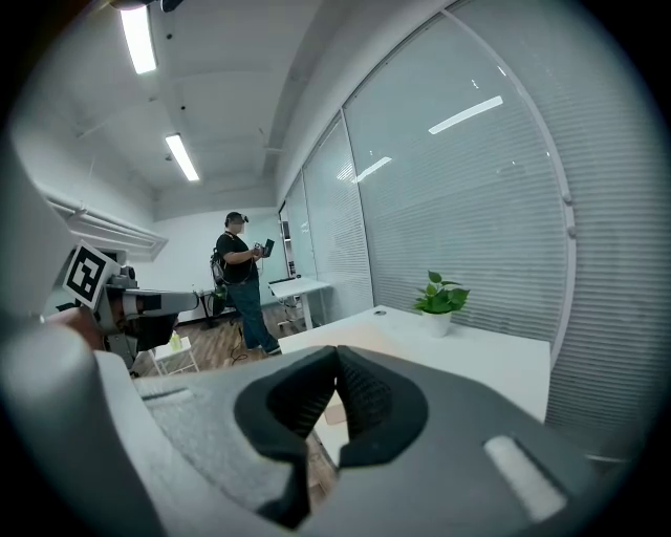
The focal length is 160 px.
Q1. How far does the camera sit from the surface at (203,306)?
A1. around 2.68 metres

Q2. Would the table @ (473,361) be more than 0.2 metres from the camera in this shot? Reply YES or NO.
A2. YES

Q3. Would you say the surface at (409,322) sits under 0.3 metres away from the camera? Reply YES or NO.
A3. NO

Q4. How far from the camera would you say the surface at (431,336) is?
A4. around 0.49 metres

